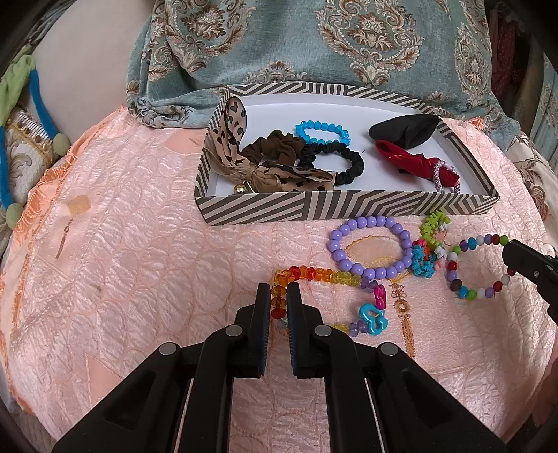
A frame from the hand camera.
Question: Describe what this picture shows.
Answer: A dark gripper holds a string of colourful beads over a pale pink cloth, with other beaded pieces nearby and a striped-edged tray of hair accessories behind them.

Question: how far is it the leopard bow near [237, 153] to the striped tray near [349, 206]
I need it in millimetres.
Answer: roughly 105 mm

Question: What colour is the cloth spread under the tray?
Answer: The cloth is pale pink.

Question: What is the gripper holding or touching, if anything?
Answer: A string of colourful beads

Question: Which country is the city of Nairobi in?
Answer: Nairobi is in Kenya.

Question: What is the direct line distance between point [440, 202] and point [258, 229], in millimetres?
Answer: Close to 166 mm.

